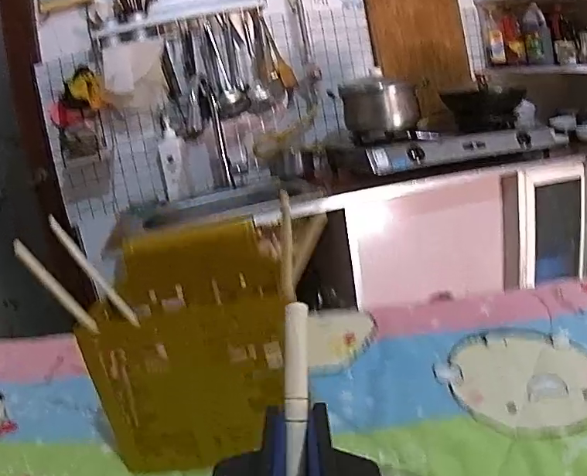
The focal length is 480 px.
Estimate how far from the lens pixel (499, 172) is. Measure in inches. 51.3in.
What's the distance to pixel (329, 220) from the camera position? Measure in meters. 1.274m.
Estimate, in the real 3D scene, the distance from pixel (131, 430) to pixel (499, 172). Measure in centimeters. 127.2cm.
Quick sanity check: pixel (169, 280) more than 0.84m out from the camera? No.
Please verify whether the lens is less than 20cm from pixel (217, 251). No.
